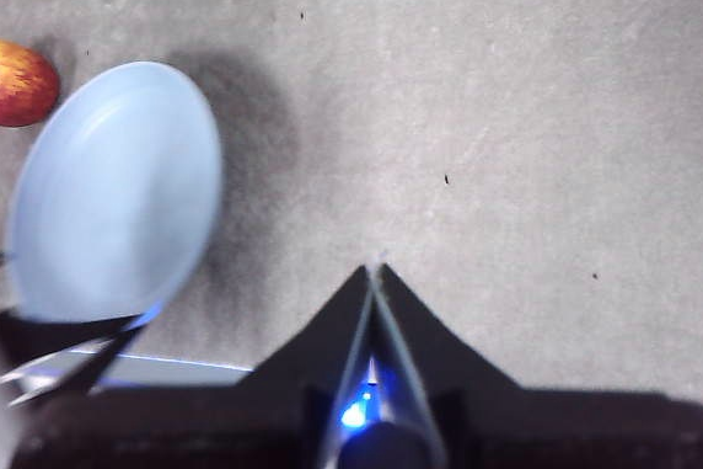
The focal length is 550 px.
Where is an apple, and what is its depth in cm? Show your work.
Location: (14, 80)
Opposite edges: (17, 43), (17, 127)
Size in the image = 127 - 43 = 84 px
True size ~ 7.0 cm
Distance = focal length * true size / size in the image = 550 * 7.0 / 84 = 45.8 cm
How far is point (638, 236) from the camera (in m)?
0.309
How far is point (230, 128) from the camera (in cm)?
42.5
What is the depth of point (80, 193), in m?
0.422
